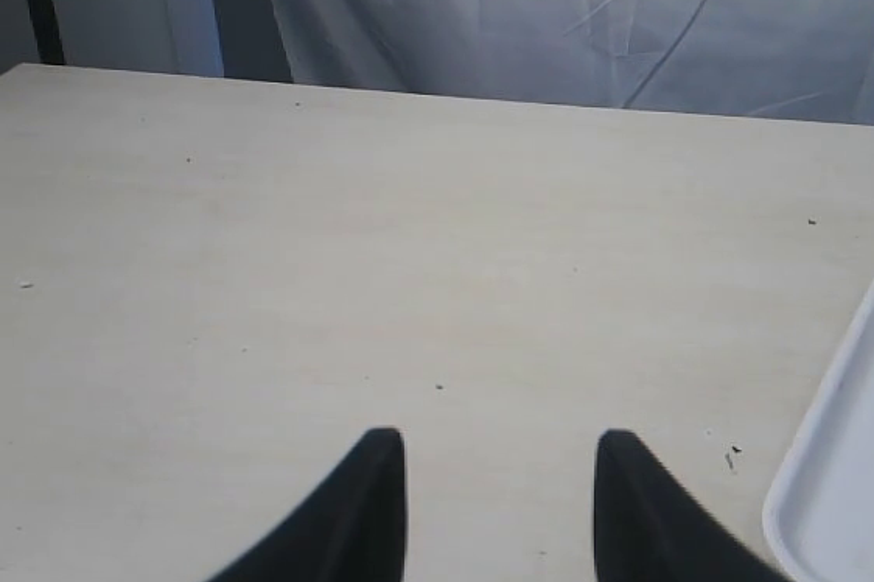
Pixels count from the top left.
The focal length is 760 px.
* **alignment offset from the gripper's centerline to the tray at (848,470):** right by 145 millimetres; down by 116 millimetres
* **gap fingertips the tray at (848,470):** 253 millimetres
